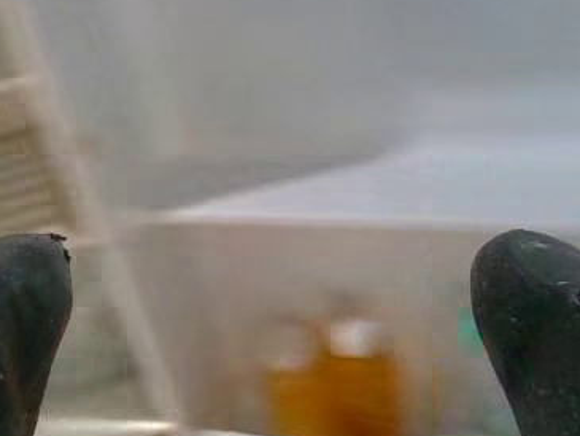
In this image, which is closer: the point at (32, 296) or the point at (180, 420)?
point at (32, 296)
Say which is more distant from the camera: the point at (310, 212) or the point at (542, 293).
point at (310, 212)
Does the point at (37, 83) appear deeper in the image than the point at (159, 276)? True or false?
False
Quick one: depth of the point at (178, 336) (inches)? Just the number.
18.9
